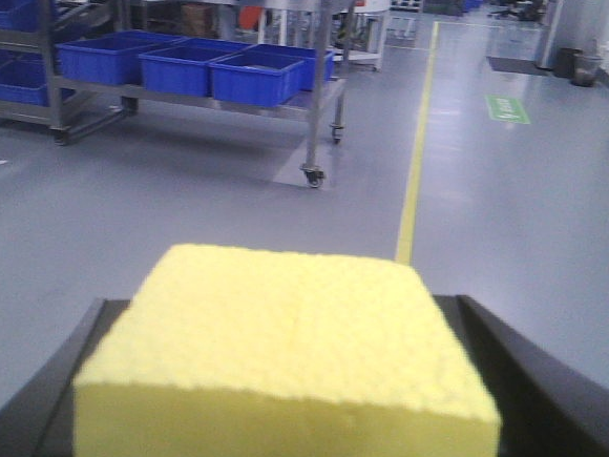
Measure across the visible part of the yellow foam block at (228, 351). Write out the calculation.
Physical size ≈ 5.9 cm
Edge pixels: (95, 351), (465, 351)
Size in the image = 465 - 95 = 370 px
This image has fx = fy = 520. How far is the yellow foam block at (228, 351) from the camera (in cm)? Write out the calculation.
Depth = focal length * physical size / size in the image = 520 * 5.9 / 370 = 8.3 cm
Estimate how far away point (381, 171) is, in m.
2.69
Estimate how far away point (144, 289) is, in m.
0.10
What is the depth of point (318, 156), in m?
2.87
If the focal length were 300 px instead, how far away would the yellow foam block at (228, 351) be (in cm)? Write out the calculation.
Depth = focal length * physical size / size in the image = 300 * 5.9 / 370 = 4.8 cm
